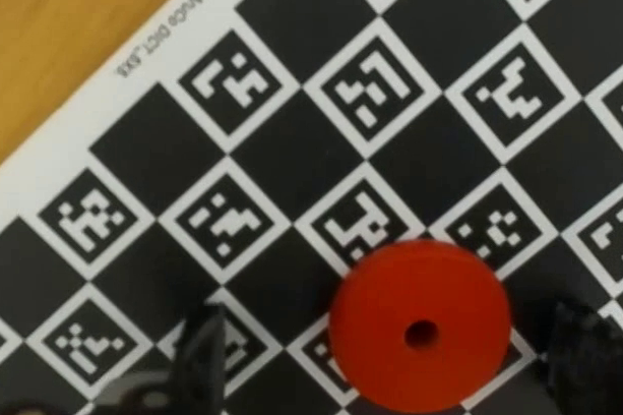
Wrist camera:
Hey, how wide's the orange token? 1.5 inches, roughly.
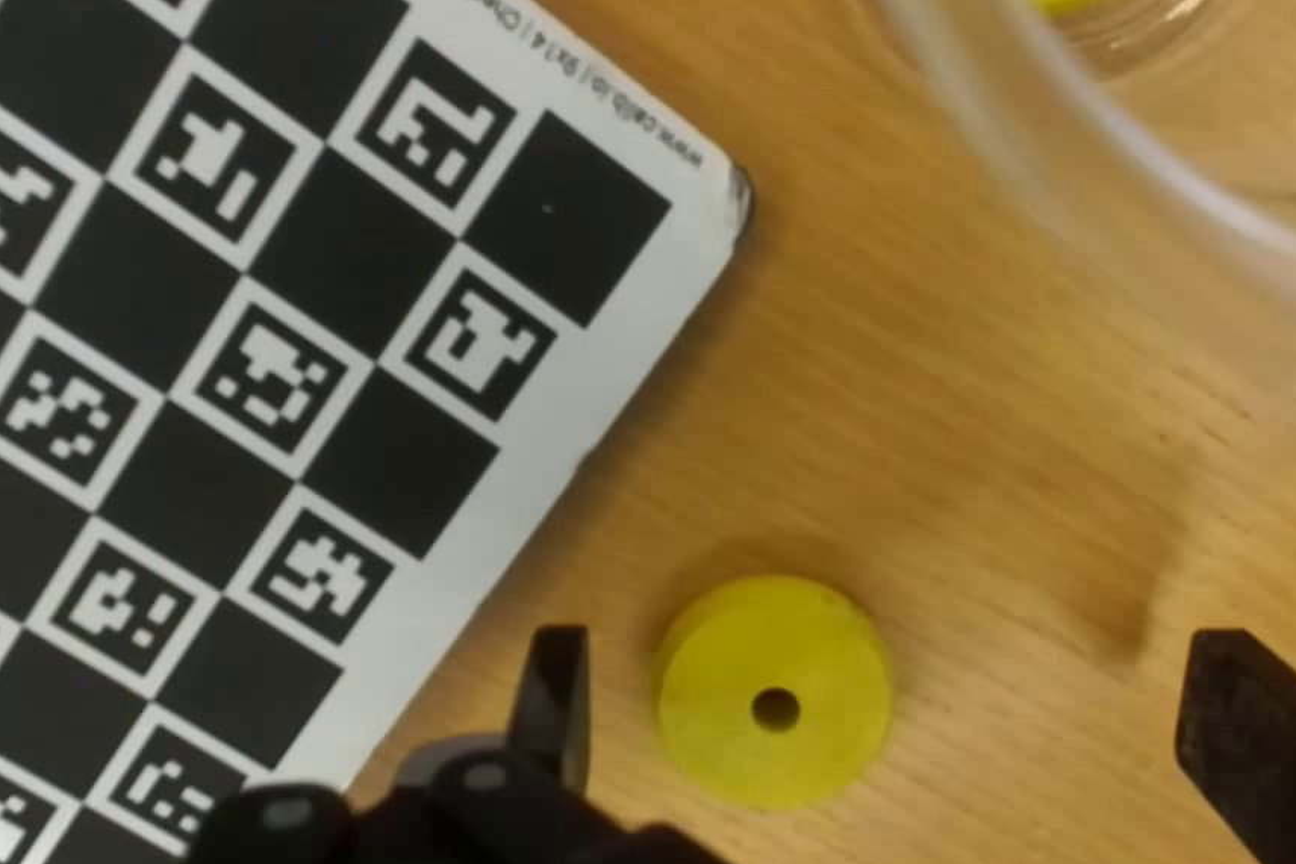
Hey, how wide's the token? 1.4 inches, roughly.
